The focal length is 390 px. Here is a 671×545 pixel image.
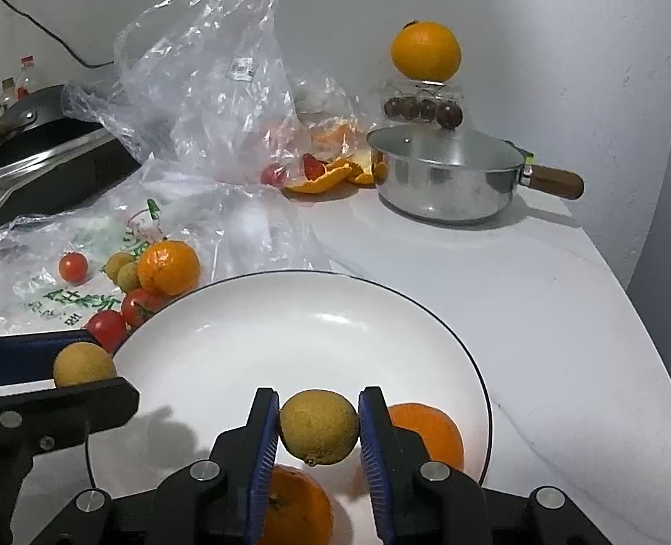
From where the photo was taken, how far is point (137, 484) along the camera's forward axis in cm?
12.7

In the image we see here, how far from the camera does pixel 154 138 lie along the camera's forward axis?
431 mm

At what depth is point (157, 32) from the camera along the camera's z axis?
31.6 cm

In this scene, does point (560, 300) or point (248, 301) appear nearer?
point (248, 301)

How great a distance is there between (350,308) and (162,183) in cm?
21.5

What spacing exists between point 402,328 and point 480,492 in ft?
0.440

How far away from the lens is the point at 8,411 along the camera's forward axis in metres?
0.070

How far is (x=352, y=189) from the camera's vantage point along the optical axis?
17.07 inches

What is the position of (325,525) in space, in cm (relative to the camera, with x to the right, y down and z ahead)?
(-0.2, 7.8, 10.1)

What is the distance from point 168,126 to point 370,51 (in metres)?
0.356

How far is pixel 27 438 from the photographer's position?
0.069 m

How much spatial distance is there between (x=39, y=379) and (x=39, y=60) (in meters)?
0.976

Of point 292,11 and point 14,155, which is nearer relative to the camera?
point 14,155

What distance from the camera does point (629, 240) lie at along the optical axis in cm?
60.6

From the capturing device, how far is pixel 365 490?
138 millimetres

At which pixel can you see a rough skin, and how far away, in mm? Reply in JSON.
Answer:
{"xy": [319, 427], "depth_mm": 105}

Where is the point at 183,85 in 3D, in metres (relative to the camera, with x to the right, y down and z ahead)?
(-0.161, -0.206, 0.359)

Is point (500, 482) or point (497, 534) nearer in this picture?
point (497, 534)
